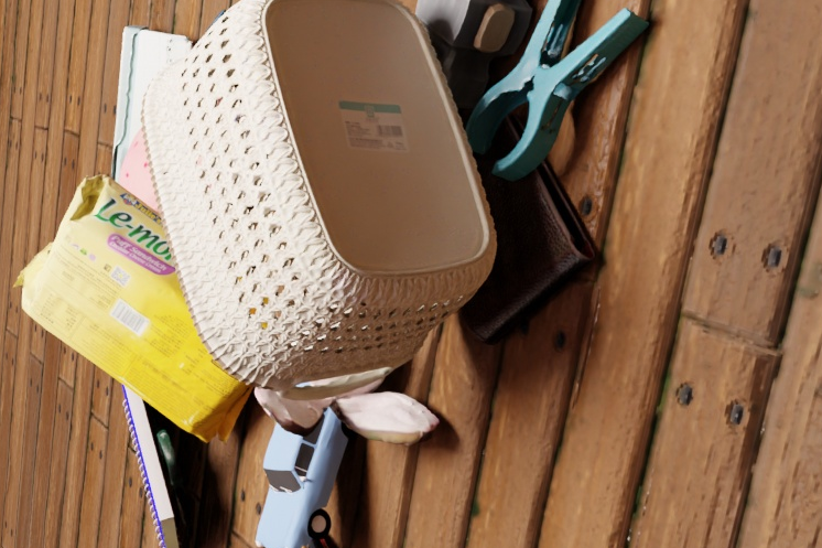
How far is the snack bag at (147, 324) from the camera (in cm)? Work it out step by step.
Edges: (38, 251), (246, 402)
Real size parallel to the image plane ≈ 22.9 cm
Size in the image = √((246 − 38)² + (402 − 251)²) = 257 px
Focal length ≈ 1010 px
Distance = focal length × real size ÷ size in the image = 1010 × 22.9 ÷ 257 = 90.0 cm
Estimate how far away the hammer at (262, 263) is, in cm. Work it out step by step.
Edges: (248, 131), (290, 491)
Real size parallel to the image plane ≈ 29.9 cm
Size in the image = √((290 − 248)² + (491 − 131)²) = 362 px
Distance = focal length × real size ÷ size in the image = 1010 × 29.9 ÷ 362 = 83.4 cm
